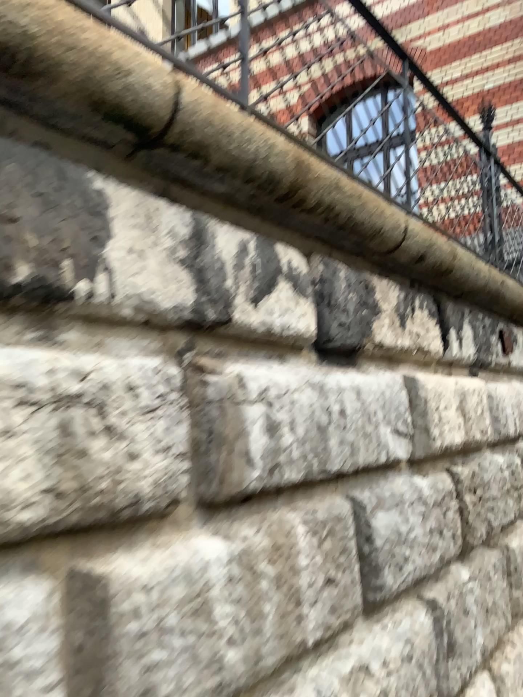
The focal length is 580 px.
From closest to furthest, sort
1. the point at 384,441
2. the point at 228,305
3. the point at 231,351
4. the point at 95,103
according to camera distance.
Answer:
1. the point at 95,103
2. the point at 228,305
3. the point at 231,351
4. the point at 384,441

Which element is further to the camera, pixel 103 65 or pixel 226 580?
pixel 226 580

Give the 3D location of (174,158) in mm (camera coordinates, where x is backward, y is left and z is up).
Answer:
(-1442, 214, 456)

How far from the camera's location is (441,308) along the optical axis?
9.94 feet

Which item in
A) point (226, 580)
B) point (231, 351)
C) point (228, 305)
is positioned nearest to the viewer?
point (226, 580)

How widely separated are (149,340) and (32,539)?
51 cm

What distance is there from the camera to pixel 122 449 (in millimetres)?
1166

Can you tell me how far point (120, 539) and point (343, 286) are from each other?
4.05 ft

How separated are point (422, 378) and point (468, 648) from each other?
119 centimetres

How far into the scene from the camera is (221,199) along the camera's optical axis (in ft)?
5.59

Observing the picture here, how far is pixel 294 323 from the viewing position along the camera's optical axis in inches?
70.9

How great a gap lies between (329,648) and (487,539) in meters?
1.46

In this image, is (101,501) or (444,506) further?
(444,506)

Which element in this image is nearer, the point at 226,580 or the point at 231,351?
the point at 226,580

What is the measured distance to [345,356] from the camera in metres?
2.11

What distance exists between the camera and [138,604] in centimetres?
114

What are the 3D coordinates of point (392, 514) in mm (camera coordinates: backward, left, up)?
(-2094, -477, -629)

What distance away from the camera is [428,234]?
2.64 metres

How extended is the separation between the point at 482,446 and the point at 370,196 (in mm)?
1545

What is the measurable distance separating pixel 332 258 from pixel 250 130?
0.73 m

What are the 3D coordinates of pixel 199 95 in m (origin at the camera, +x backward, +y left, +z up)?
(-1.37, 0.15, 0.58)

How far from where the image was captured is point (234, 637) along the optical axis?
1.35 m

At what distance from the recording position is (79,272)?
1189mm
